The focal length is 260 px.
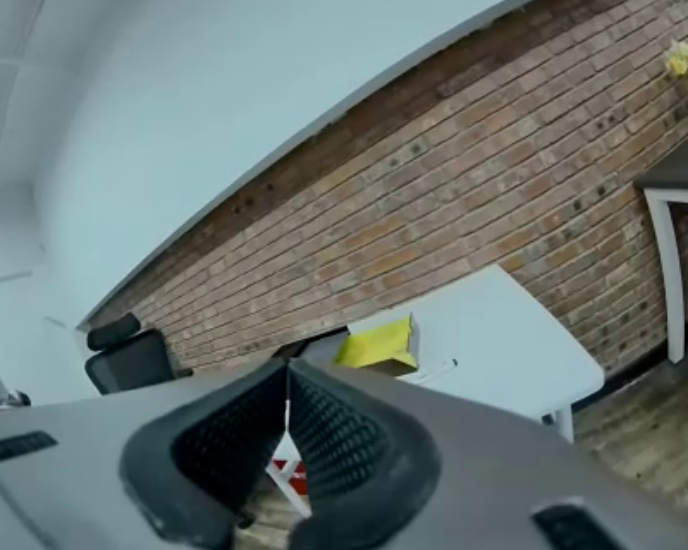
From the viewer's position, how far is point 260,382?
0.093m

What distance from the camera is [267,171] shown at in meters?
0.929

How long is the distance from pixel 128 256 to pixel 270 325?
35.07 inches

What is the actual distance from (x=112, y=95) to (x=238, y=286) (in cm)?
132.5

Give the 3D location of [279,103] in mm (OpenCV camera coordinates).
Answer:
(-197, -558, 712)

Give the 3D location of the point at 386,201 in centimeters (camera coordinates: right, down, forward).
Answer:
(14.7, -24.2, 85.8)

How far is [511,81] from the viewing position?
2.106 ft

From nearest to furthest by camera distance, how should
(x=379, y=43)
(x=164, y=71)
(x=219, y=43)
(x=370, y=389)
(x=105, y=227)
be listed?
(x=370, y=389)
(x=379, y=43)
(x=219, y=43)
(x=164, y=71)
(x=105, y=227)

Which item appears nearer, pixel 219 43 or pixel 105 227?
pixel 219 43

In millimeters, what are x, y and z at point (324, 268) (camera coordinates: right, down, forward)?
(-74, -21, 982)

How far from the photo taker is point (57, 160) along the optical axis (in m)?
1.152

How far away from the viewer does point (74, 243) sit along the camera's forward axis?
128.8 cm

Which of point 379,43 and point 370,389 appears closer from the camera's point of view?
point 370,389

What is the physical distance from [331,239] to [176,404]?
895mm

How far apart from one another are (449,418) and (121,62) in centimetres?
184.6

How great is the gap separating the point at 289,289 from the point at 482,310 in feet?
2.289

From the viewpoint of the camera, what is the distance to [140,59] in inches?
30.08

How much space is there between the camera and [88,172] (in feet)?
3.476

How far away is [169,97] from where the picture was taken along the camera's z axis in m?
0.793

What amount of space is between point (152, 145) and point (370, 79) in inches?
39.40

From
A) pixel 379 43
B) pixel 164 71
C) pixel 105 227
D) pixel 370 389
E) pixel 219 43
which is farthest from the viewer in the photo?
pixel 105 227

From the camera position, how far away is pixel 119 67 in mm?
800

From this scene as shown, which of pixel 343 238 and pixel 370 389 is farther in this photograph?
pixel 343 238
